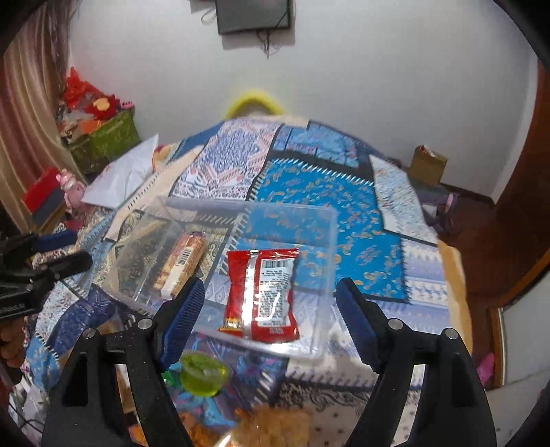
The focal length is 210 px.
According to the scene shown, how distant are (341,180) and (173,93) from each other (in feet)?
4.451

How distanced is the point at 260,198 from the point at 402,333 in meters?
0.310

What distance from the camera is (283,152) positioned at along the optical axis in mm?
425

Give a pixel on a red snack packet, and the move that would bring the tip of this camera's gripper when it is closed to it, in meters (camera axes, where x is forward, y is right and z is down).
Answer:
(262, 295), offset (0.092, -0.007, 0.036)

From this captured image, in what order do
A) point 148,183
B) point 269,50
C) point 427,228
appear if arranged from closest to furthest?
1. point 427,228
2. point 148,183
3. point 269,50

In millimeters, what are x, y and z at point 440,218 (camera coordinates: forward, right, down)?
(941, 1004, -55)

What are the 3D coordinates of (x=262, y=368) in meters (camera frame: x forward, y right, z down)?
(0.191, -0.007, 0.149)

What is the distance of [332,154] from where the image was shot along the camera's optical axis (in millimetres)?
426

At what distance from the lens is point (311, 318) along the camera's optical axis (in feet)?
0.747

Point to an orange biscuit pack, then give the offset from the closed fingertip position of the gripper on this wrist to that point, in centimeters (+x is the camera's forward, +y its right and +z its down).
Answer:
[182,264], offset (13.3, -11.6, 1.2)

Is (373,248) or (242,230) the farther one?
(242,230)

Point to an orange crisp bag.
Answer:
(271, 426)

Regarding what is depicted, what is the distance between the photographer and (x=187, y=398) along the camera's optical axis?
6.40 inches

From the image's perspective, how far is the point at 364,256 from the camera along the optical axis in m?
0.270

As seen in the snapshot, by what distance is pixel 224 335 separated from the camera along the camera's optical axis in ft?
0.715

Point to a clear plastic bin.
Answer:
(329,248)

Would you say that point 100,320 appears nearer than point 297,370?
No

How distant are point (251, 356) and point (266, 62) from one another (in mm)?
1295

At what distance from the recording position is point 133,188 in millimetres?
710

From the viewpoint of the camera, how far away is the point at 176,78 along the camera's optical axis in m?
1.042

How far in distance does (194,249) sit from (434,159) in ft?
3.920

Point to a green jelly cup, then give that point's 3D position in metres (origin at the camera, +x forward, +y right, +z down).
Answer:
(203, 374), at (0.157, -0.061, 0.137)
